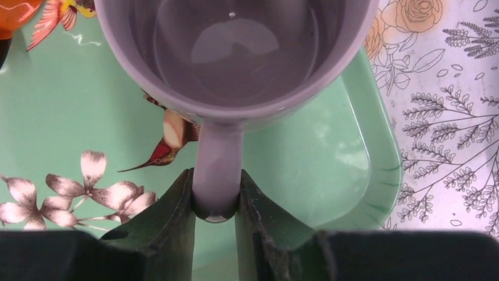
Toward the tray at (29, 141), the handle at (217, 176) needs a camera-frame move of 121 millimetres to the left, 11 millimetres up and 86 millimetres forward.
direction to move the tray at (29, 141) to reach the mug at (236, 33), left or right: right
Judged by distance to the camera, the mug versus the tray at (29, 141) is closer.
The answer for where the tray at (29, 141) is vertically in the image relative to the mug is down.
